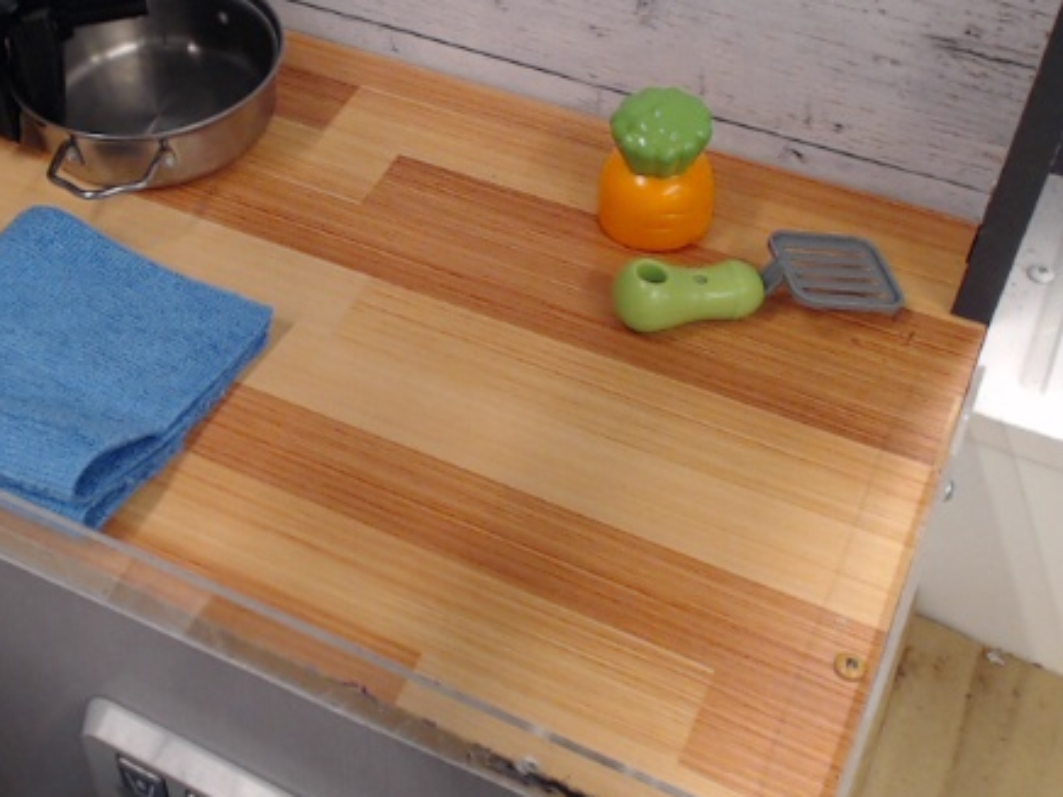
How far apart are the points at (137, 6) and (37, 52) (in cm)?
3.8
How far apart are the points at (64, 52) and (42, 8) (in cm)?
1.8
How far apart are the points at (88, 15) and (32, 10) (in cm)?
2.1
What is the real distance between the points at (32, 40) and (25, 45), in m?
0.003
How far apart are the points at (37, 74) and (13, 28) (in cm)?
1.8
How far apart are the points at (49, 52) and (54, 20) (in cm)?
1.2
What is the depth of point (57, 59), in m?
0.515
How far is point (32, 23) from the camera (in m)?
0.504
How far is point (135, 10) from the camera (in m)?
0.518
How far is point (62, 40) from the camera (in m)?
0.512
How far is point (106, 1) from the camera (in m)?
0.514
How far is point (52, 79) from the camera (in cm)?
52.0
